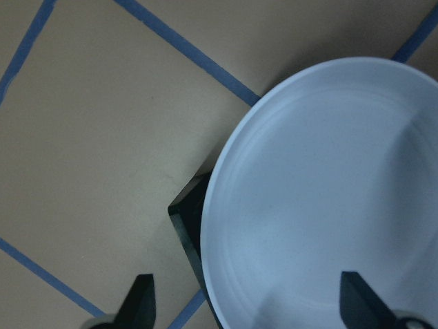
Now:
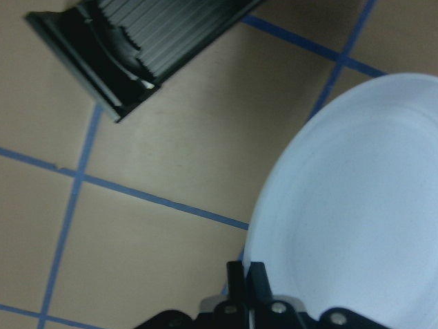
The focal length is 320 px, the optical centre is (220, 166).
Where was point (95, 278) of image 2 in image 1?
out of view
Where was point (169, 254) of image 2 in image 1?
out of view
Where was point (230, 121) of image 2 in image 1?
out of view
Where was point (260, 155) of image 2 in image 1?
out of view
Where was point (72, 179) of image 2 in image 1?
out of view
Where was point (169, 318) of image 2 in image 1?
on the gripper
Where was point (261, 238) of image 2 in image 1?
moved
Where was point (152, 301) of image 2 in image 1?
out of view
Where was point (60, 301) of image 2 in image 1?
out of view
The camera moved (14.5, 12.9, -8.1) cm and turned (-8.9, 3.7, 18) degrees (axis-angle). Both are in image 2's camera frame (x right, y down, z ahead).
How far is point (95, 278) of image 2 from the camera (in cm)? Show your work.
Match in image 1: out of view, so can't triangulate
Depth by eye ≈ 45.4 cm
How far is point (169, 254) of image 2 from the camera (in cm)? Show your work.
Match in image 1: out of view, so can't triangulate
Depth by eye ≈ 44.7 cm
